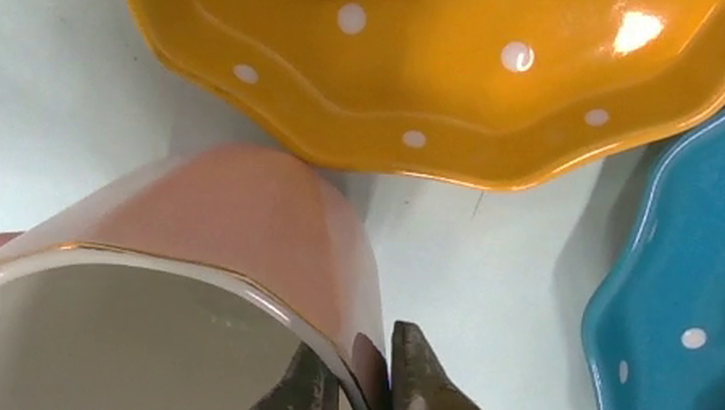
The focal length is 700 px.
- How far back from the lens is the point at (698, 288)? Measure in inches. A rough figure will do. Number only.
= 8
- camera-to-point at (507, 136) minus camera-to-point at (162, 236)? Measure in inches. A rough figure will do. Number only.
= 3
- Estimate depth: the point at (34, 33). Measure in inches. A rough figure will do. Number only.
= 8
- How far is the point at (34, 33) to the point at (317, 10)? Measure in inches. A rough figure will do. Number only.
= 3
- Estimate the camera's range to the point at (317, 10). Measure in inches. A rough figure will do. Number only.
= 7
